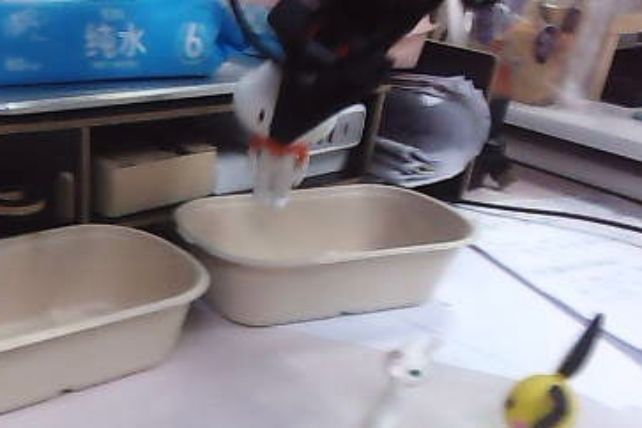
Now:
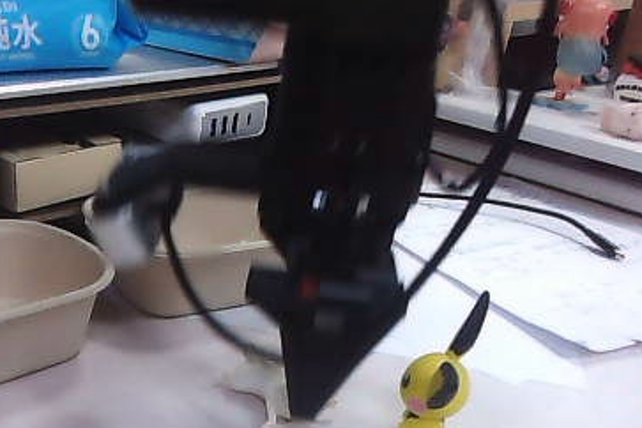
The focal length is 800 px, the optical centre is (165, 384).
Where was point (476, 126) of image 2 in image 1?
[576, 141]
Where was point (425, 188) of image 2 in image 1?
[523, 203]
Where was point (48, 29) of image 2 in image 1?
[153, 37]
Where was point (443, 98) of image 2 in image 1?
[539, 111]
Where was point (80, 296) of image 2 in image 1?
[175, 303]
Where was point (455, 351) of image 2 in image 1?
[564, 374]
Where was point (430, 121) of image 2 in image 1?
moved
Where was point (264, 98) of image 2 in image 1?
[361, 108]
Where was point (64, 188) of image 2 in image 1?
[160, 195]
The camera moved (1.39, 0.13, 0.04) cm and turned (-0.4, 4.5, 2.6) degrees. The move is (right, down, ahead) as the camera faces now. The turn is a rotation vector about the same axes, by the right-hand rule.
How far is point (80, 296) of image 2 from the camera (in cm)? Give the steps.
In image 1: (175, 303)
Lens distortion: small
Corrected for the turn = (175, 303) rotated by (0.4, -4.5, -2.6) degrees = (108, 298)
Disparity in x = 108 - 80 = 28 px
Pixels from centre = 108 - 165 = -57 px
Depth = (focal length · move right - pixels from centre · move ahead) / disparity = (800 · 1.39 - (-57) · 0.04) / 28 = (1112 - (-2.28)) / 28 = 1114.28 / 28 = 39.8 cm
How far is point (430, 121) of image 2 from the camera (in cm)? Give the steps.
In image 1: it moved, so can't triangulate
Estimated depth ≈ 29.8 cm
